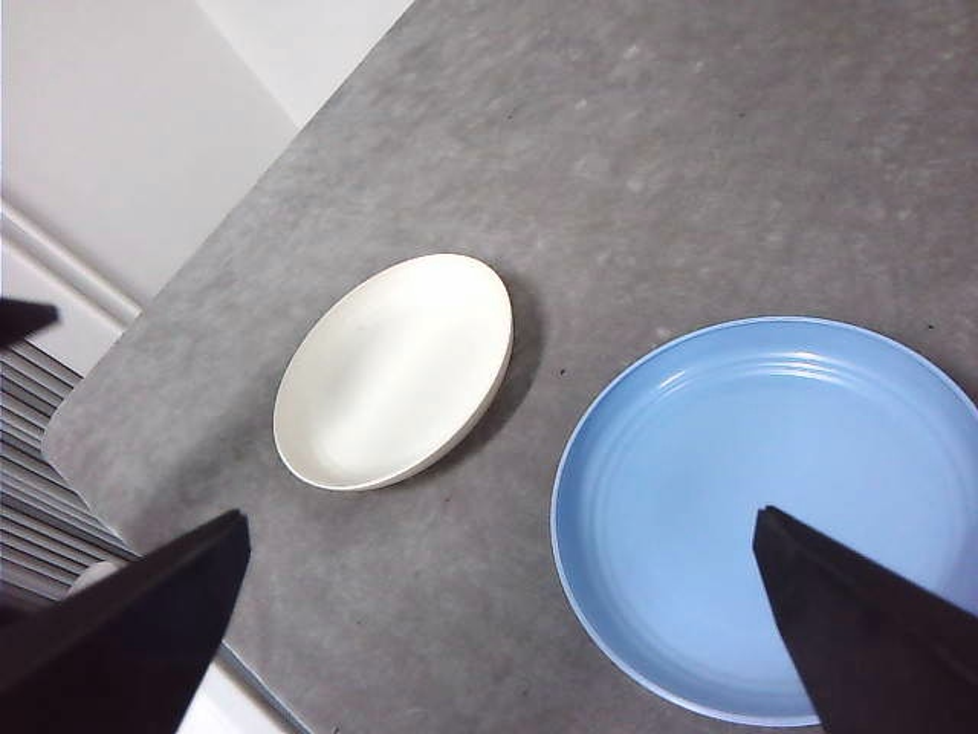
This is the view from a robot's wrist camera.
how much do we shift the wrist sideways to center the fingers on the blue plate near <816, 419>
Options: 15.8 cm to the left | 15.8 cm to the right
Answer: 15.8 cm to the right
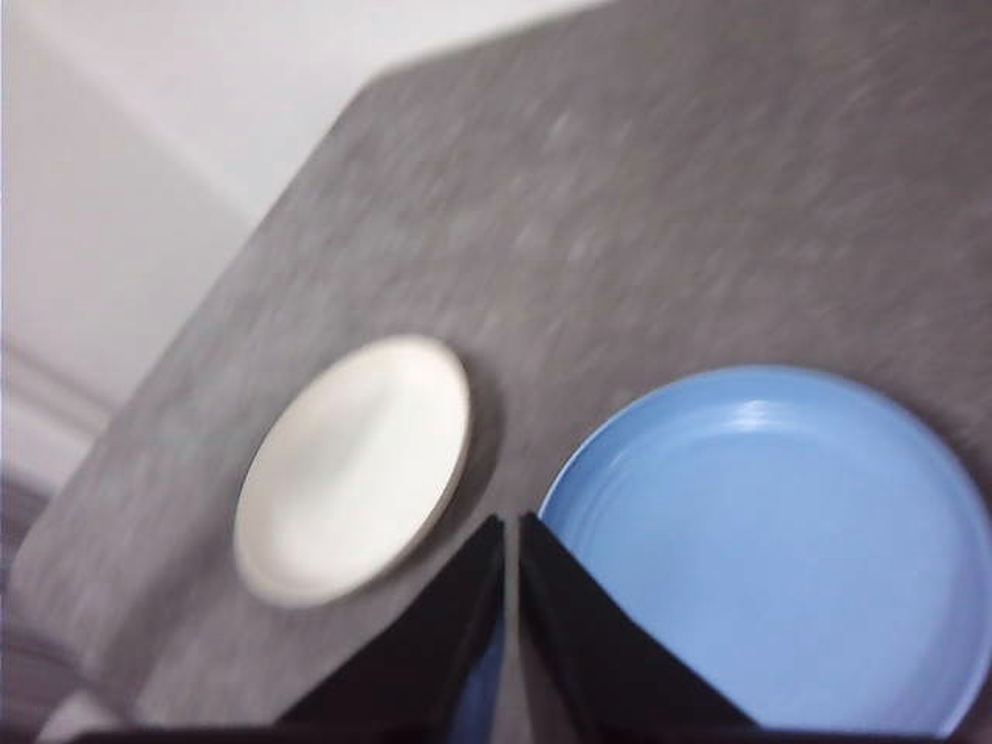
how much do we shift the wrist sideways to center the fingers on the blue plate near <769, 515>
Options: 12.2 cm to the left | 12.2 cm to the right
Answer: 12.2 cm to the right
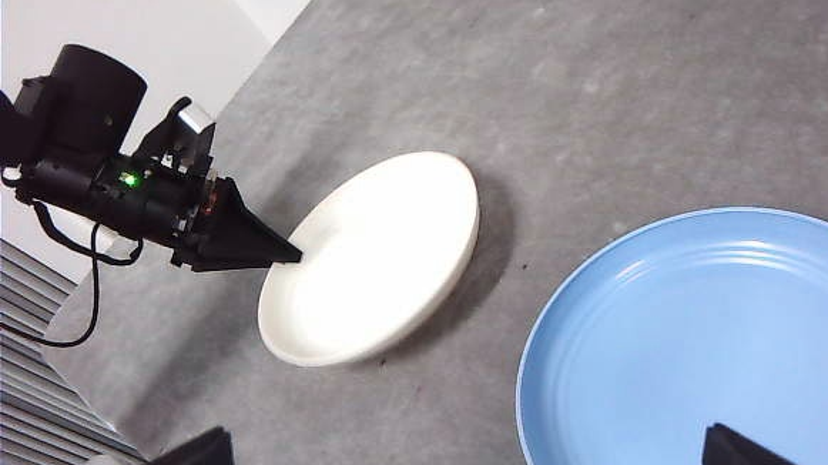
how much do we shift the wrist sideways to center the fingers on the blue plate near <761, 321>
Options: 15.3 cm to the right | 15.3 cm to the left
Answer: 15.3 cm to the right
